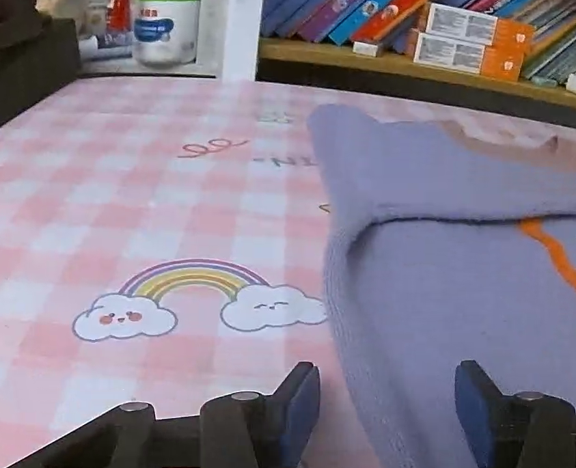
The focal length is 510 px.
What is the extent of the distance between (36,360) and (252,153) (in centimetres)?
23.6

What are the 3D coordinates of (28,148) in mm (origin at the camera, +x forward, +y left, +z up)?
(355, 202, 65)

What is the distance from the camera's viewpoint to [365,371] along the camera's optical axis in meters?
0.167

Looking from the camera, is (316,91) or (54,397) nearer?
(54,397)

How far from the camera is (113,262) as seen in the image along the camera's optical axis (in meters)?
0.233

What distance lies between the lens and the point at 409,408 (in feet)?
0.504

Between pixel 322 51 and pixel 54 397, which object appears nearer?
pixel 54 397

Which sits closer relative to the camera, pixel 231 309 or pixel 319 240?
pixel 231 309

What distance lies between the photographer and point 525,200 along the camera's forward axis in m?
0.303

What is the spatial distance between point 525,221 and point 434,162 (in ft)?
0.269

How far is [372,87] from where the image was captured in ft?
2.059

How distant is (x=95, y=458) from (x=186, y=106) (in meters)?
0.429

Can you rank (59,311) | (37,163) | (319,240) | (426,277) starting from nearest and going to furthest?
(59,311) < (426,277) < (319,240) < (37,163)

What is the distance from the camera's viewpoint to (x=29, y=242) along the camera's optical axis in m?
0.242

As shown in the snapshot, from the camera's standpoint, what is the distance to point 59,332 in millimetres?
187

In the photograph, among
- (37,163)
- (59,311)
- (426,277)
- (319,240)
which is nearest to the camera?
(59,311)

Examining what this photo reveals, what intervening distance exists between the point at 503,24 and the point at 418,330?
1.756 ft

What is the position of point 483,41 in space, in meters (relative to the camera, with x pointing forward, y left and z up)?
(0.580, -0.237, 0.247)

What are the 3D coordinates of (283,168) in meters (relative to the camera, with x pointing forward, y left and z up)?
(0.350, 0.003, 0.045)

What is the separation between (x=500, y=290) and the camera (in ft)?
0.722

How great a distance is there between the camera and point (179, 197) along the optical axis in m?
0.298

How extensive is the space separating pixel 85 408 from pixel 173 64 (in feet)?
1.824

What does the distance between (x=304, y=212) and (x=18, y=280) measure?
16.1cm
